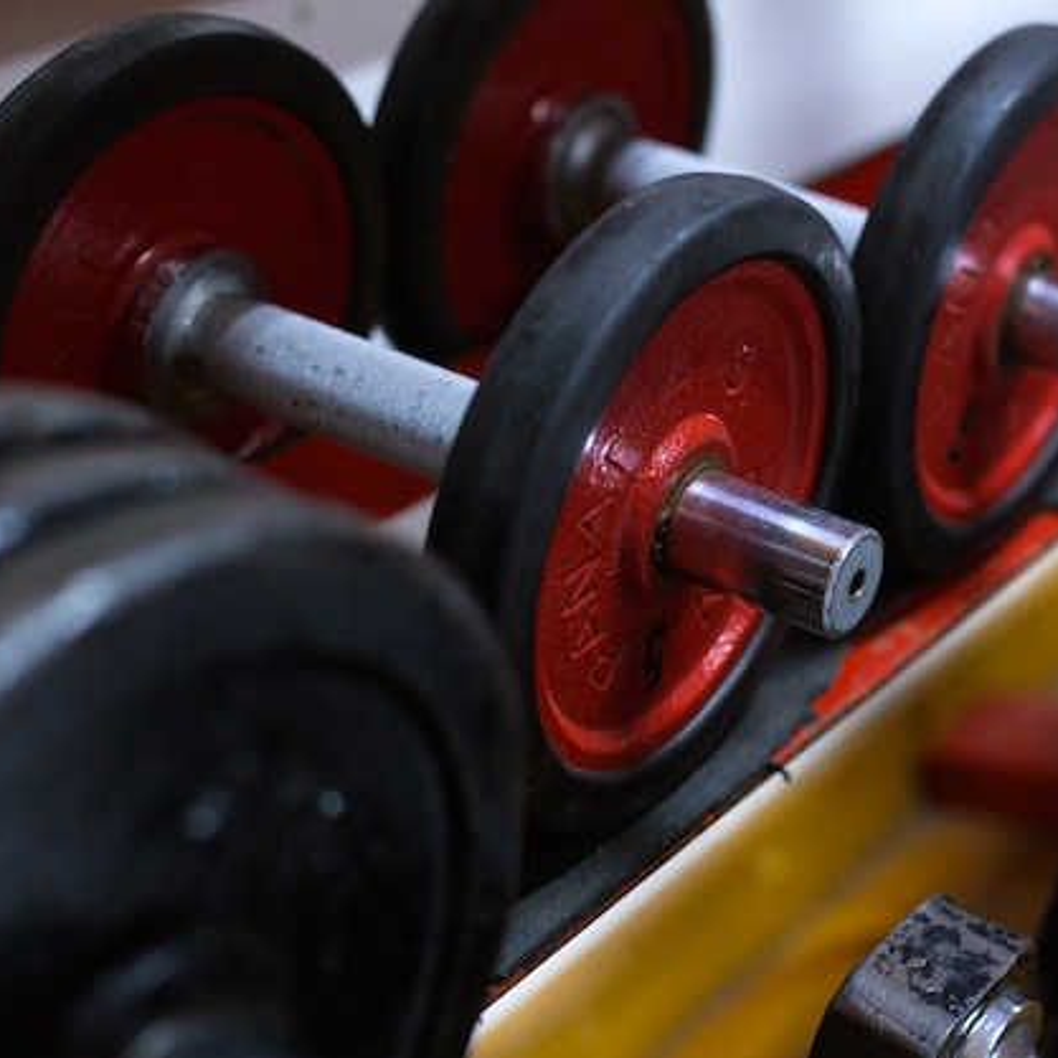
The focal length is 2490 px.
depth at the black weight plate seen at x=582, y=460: 762 millimetres
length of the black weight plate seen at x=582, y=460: 210 millimetres
